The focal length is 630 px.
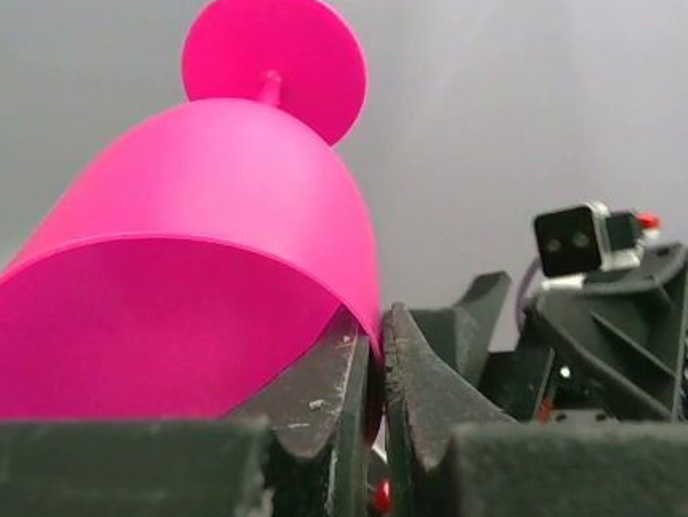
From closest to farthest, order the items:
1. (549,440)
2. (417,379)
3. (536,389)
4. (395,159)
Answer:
(549,440) → (417,379) → (536,389) → (395,159)

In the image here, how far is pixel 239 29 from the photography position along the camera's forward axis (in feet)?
0.788

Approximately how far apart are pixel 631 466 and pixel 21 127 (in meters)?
0.819

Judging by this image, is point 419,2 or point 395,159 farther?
point 395,159

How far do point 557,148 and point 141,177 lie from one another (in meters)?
0.684

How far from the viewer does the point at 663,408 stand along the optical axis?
24.2 cm

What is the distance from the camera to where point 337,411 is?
0.084 m

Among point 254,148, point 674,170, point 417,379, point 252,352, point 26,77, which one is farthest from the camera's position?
point 26,77

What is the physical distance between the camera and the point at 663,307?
0.906 ft

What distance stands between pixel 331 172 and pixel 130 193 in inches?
1.97

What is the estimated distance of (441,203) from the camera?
0.840m

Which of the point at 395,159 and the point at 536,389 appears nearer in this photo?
the point at 536,389

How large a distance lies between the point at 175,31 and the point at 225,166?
2.439 feet

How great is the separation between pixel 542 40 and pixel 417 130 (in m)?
0.203

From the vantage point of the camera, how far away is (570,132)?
71.7 cm

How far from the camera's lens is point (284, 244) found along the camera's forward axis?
0.371ft

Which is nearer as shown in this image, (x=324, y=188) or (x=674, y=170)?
(x=324, y=188)

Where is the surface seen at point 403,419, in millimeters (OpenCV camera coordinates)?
(8, 21, 82)

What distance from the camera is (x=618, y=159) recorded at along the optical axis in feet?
2.263

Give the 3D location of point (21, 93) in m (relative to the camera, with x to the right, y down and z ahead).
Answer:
(-0.357, -0.183, 0.710)

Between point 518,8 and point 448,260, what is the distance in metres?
0.332

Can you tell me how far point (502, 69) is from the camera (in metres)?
0.755

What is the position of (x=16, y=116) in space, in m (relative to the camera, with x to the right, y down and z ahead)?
(-0.369, -0.161, 0.725)
